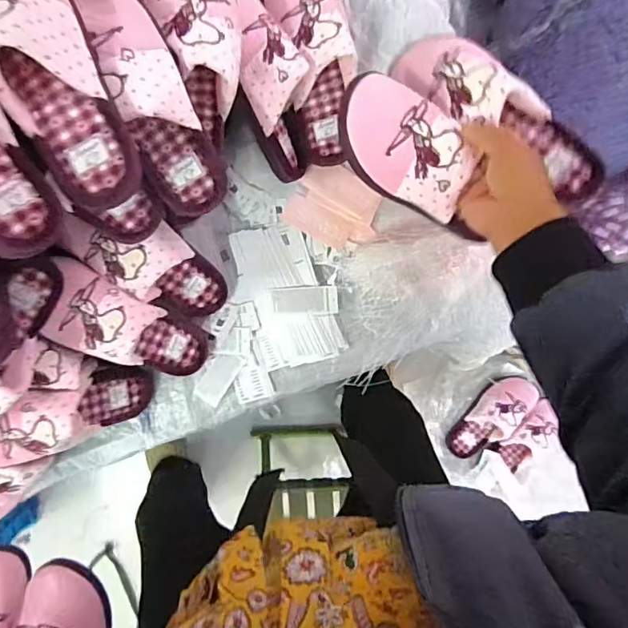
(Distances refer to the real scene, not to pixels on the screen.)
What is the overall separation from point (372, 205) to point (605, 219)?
725 millimetres

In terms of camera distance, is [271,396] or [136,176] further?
[271,396]

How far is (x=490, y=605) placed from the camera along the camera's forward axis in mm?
220

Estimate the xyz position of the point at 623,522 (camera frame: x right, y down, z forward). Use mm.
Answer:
(134, 90, 244)

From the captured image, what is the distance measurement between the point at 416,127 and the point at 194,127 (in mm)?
220

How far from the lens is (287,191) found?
0.664 metres

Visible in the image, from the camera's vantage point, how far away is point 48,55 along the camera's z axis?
0.351m

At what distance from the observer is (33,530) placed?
114.9 cm

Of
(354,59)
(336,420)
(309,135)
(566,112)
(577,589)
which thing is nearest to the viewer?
(577,589)

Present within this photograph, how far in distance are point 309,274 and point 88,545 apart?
3.186ft

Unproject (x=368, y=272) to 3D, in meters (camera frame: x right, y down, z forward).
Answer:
(0.067, -0.059, 0.675)

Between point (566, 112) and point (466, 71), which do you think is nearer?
point (466, 71)

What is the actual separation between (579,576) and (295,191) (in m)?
0.537

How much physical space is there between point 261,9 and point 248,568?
0.575m

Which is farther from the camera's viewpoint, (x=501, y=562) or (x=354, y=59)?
(x=354, y=59)

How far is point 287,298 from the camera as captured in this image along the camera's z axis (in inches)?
26.39

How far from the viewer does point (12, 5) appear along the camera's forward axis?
333 millimetres

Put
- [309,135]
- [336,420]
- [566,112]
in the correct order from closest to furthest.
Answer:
[309,135]
[566,112]
[336,420]

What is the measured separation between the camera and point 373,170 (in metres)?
0.501

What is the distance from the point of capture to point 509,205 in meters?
0.452

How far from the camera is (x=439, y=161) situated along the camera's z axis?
1.624ft

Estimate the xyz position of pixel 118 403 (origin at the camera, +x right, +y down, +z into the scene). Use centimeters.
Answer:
(-26.8, 11.8, 64.4)

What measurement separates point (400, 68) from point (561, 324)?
1.117ft
